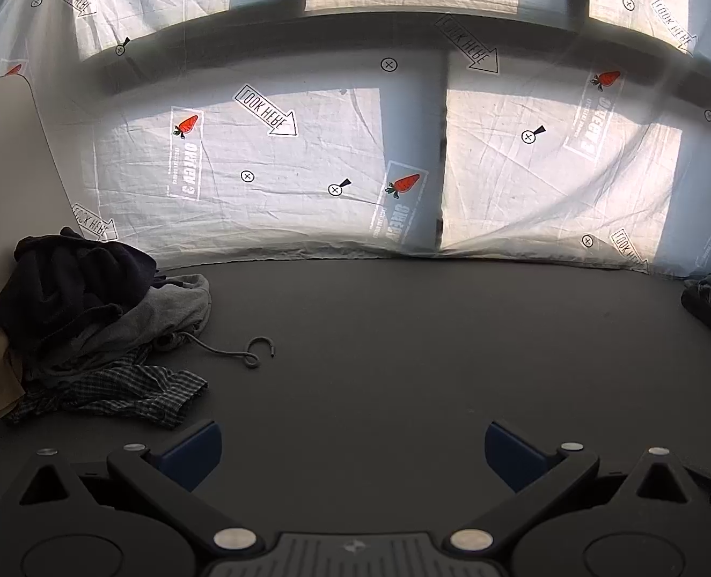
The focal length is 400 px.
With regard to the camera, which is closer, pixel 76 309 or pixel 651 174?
pixel 76 309

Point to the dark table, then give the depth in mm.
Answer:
[381,357], 604 mm

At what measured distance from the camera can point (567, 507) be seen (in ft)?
0.232

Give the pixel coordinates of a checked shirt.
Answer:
(134, 394)

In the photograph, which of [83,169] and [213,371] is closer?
[213,371]

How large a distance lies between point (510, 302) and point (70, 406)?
791 millimetres

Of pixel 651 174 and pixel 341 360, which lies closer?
pixel 341 360

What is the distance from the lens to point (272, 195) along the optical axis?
85.1cm

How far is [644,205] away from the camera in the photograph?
2.454 feet

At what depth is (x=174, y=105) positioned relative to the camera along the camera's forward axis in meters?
0.734

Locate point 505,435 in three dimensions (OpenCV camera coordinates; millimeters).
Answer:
(50, 47, 119)

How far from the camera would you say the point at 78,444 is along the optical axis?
45.6 centimetres

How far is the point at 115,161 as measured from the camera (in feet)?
2.576

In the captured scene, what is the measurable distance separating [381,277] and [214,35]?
61.0cm

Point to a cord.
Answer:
(247,355)

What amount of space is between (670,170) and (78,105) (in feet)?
4.453

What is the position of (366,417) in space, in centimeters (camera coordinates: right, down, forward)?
(1.4, 16.8, 50.4)

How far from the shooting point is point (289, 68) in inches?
26.94

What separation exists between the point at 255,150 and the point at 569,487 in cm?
83.6

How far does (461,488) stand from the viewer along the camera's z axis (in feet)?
1.326
